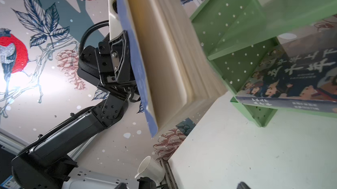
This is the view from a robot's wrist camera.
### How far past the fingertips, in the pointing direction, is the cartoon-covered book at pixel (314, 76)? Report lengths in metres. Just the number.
0.163

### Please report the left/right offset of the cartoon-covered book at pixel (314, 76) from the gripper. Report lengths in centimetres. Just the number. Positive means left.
-22.4

